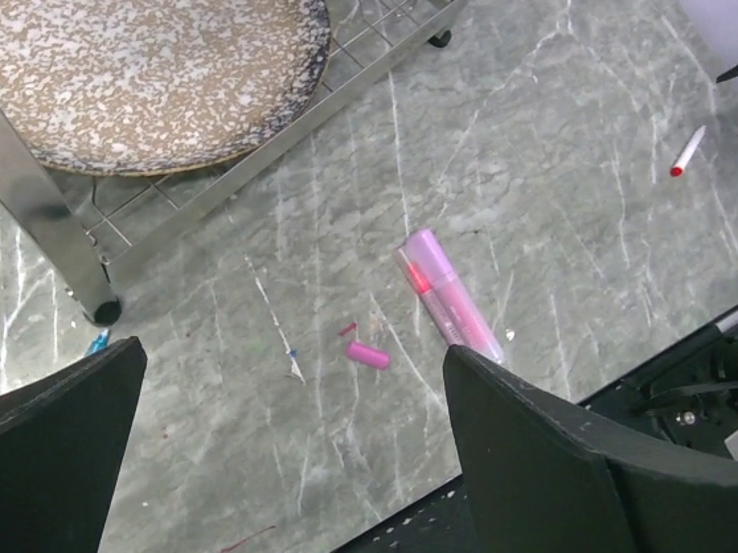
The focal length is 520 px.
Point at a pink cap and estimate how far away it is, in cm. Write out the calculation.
Pixel: (359, 352)
Opposite edges: (346, 347), (389, 363)
Apparent size = √((389 − 346)² + (363 − 347)²) = 46 px
Physical size ≈ 3.2 cm
Depth = focal length × physical size / apparent size = 520 × 3.2 / 46 = 36.2 cm
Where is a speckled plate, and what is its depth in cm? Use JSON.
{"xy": [123, 72], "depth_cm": 34.2}
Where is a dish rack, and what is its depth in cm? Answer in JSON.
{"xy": [94, 207], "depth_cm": 35.1}
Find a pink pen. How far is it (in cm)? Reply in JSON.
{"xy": [426, 253], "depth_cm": 39.7}
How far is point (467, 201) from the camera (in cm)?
44.1
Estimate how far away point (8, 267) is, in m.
0.334
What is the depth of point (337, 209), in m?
0.407
